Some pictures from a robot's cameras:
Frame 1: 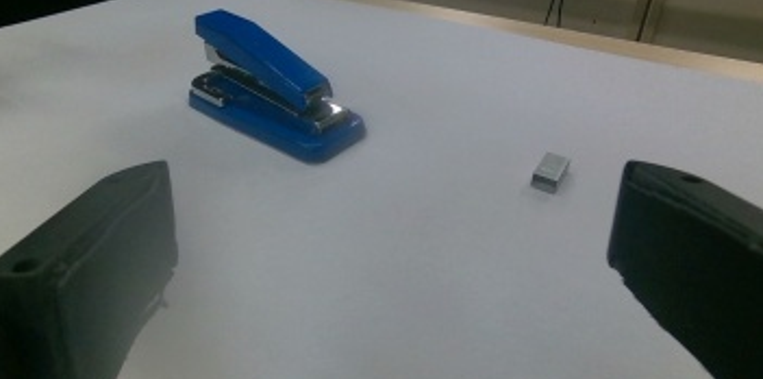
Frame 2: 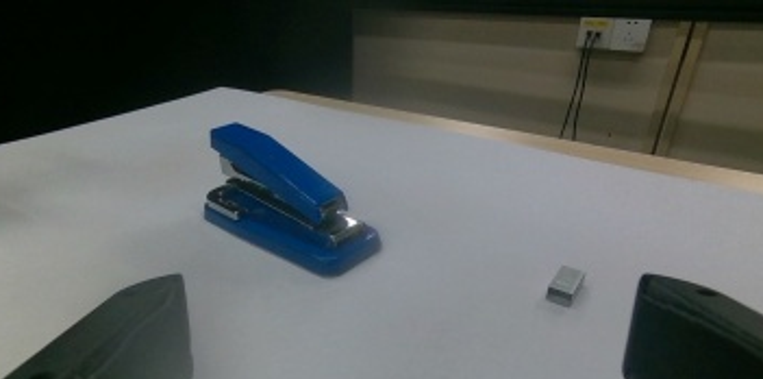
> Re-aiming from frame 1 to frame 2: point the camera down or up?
up
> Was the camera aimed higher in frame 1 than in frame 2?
no
